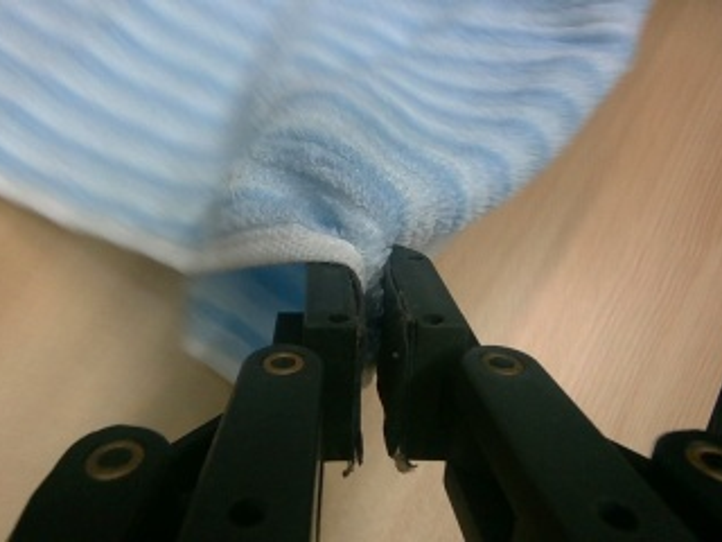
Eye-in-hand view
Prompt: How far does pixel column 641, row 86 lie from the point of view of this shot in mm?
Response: 236 mm.

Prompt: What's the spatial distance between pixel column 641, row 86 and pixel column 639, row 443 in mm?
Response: 159 mm.

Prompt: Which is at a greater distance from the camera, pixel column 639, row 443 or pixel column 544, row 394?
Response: Pixel column 639, row 443.

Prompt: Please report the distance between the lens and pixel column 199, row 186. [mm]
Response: 184 mm.

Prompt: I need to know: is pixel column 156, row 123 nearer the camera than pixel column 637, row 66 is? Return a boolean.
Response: True

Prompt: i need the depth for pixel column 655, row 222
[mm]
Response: 211 mm.

